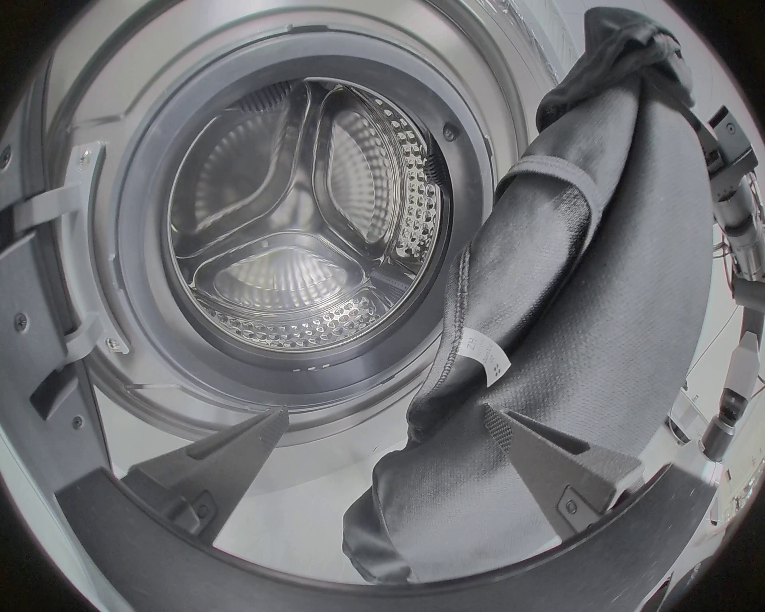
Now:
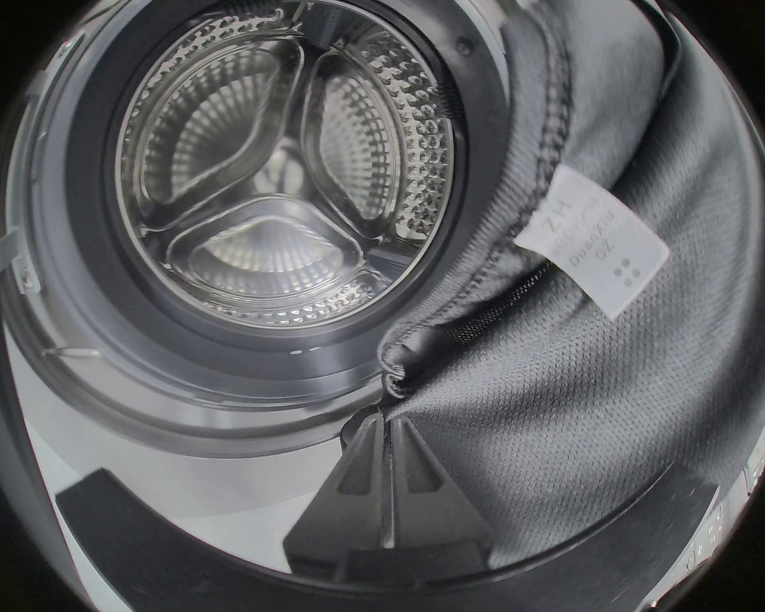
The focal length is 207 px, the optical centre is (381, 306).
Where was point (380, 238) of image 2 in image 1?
[381, 259]
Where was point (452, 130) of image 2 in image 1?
[440, 192]
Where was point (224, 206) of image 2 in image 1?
[245, 237]
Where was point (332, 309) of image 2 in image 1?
[338, 323]
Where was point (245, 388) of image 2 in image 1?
[282, 399]
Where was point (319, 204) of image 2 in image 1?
[327, 234]
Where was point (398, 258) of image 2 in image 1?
[396, 283]
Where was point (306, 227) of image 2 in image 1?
[316, 254]
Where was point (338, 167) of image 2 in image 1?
[345, 199]
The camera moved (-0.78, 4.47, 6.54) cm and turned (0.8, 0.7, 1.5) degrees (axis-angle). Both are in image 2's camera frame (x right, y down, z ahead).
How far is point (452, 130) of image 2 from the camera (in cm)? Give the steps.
In image 1: (440, 192)
Lens distortion: too large to triangulate
Estimated depth ≈ 17.0 cm
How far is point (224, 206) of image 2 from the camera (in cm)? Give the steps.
In image 1: (245, 237)
Lens distortion: too large to triangulate
Estimated depth ≈ 26.6 cm
